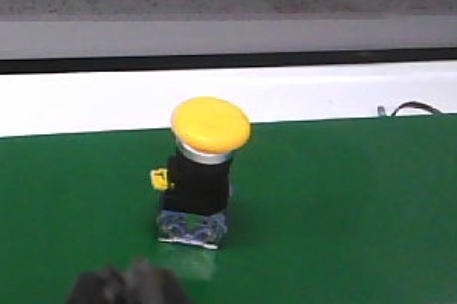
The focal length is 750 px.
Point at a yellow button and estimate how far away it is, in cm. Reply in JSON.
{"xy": [207, 124], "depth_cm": 35.6}
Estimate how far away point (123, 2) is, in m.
0.579
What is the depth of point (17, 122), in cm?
56.3
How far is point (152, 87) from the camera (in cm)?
61.2
